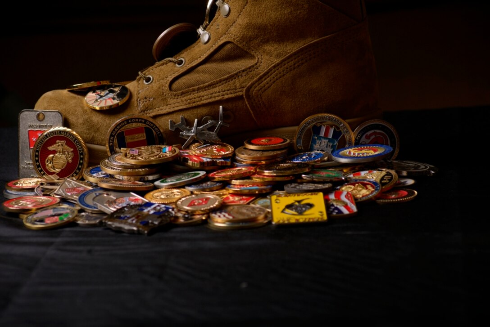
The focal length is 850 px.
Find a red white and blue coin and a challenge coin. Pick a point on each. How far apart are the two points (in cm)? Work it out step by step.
Red white and blue coin: at (361, 154), depth ≈ 65.6 cm
Challenge coin: at (139, 217), depth ≈ 57.7 cm
Difference in the image plane ≈ 16.8 cm
Depth difference = 65.6 − 57.7 = 7.9 cm
Straight-line distance = √(difference in the image plane² + depth difference²) = √(16.8² + 7.9²) = 18.6 cm
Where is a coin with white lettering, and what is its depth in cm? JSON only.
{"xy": [133, 133], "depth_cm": 70.2}
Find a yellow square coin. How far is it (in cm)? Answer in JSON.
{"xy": [298, 208], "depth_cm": 58.0}
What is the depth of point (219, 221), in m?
0.57
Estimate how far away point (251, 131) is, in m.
0.71
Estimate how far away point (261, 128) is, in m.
0.71
